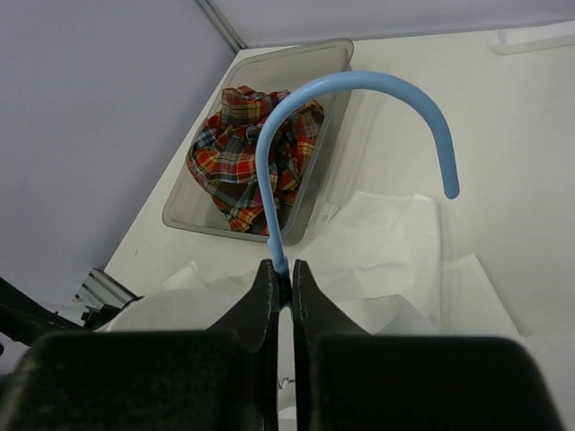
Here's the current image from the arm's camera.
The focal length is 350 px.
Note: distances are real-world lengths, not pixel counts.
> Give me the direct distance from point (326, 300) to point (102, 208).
~88.6 centimetres
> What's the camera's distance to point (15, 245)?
~72.8 centimetres
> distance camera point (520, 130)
~50.9 centimetres
